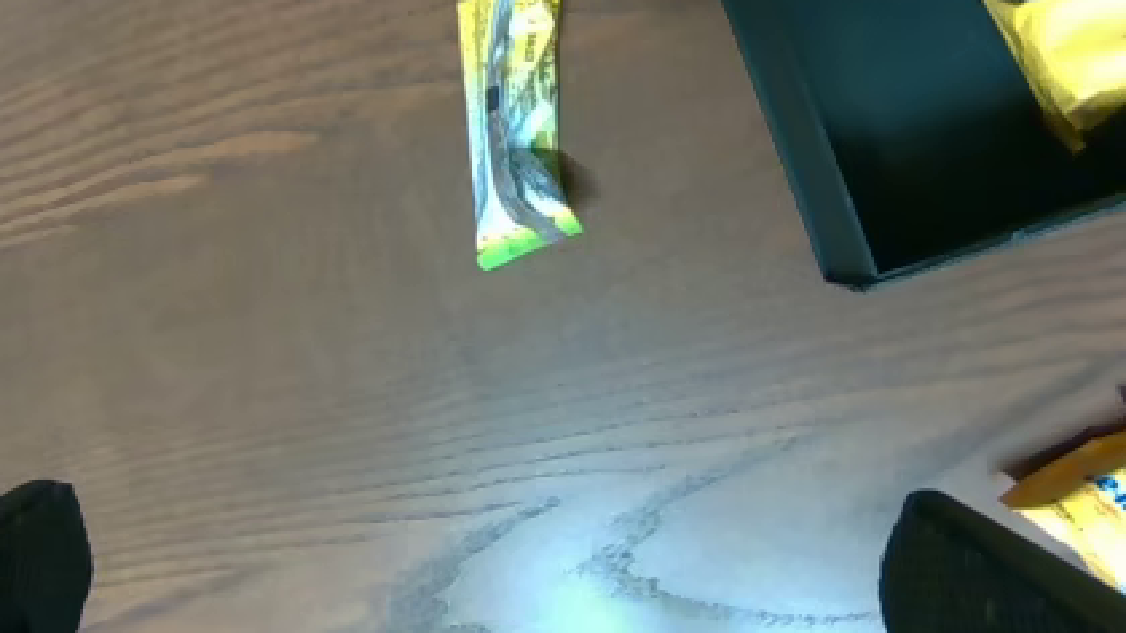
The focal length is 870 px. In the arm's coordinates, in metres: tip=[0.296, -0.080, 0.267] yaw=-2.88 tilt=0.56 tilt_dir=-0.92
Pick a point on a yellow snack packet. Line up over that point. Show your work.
Yellow snack packet: at (1119, 500)
Going straight down, the gripper lands at: (628, 342)
Gap right in the image ≈ 0.169 m
Gap up in the image ≈ -0.047 m
Image right, in the arm's axes = (cos(yaw), sin(yaw)) = (cos(-2.88), sin(-2.88)) = (-0.966, -0.259)
Image up, in the arm's axes = (-sin(yaw), cos(yaw)) = (0.259, -0.966)
Move = gap right × image right + gap up × image up = 0.169 × (-0.966, -0.259) + (-0.047) × (0.259, -0.966) = (-0.175, 0.002) m
Goal = tip + move = (0.296, -0.080) + (-0.175, 0.002) = (0.121, -0.078) m
Distance to move = √((-0.175)² + 0.002²) = 0.175 m
Lined up already (within 0.02 m)? 0.175 ≥ 0.02, so no
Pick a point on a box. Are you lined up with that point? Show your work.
Box: at (934, 173)
Going straight down, the gripper lands at: (628, 342)
Gap right in the image ≈ 0.118 m
Gap up in the image ≈ 0.069 m
Image right, in the arm's axes = (cos(yaw), sin(yaw)) = (cos(-2.88), sin(-2.88)) = (-0.966, -0.259)
Image up, in the arm's axes = (-sin(yaw), cos(yaw)) = (0.259, -0.966)
Move = gap right × image right + gap up × image up = 0.118 × (-0.966, -0.259) + 0.069 × (0.259, -0.966) = (-0.096, -0.097) m
Goal = tip + move = (0.296, -0.080) + (-0.096, -0.097) = (0.200, -0.177) m
Distance to move = √((-0.096)² + (-0.097)²) = 0.136 m
Lined up (within 0.02 m)? 0.136 ≥ 0.02, so no
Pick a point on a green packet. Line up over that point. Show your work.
Green packet: at (510, 6)
Going straight down, the gripper lands at: (628, 342)
Gap right in the image ≈ -0.044 m
Gap up in the image ≈ 0.135 m
Image right, in the arm's axes = (cos(yaw), sin(yaw)) = (cos(-2.88), sin(-2.88)) = (-0.966, -0.259)
Image up, in the arm's axes = (-sin(yaw), cos(yaw)) = (0.259, -0.966)
Move = gap right × image right + gap up × image up = -0.044 × (-0.966, -0.259) + 0.135 × (0.259, -0.966) = (0.077, -0.119) m
Goal = tip + move = (0.296, -0.080) + (0.077, -0.119) = (0.373, -0.199) m
Distance to move = √(0.077² + (-0.119)²) = 0.142 m
Lined up already (within 0.02 m)? 0.142 ≥ 0.02, so no
